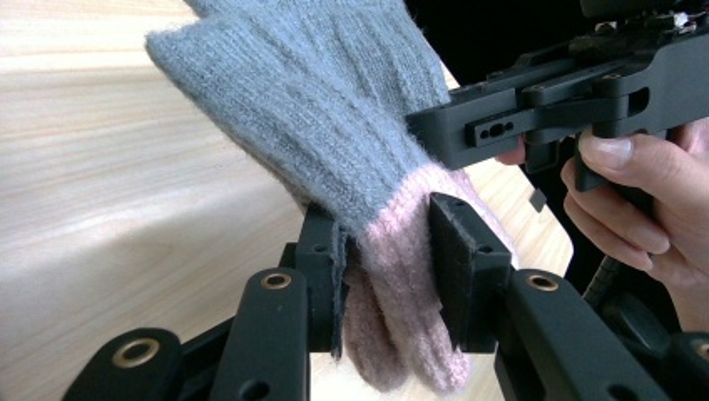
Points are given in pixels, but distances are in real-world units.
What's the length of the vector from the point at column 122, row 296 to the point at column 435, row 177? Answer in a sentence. Between the point at column 122, row 296 and the point at column 435, row 177, the distance is 15.8 centimeters.
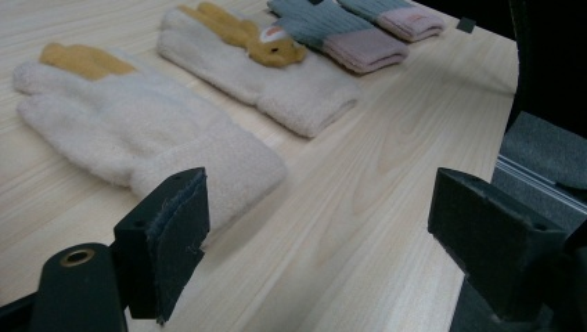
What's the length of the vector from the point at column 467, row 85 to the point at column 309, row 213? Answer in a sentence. Between the point at column 467, row 85 and the point at column 309, row 213, the distance is 23.9 centimeters.
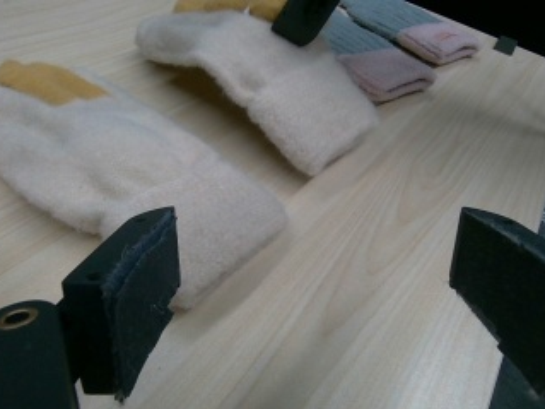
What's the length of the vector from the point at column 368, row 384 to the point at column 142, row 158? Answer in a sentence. Between the point at column 368, row 384 and the point at column 142, row 158, the distance is 14.1 centimeters.
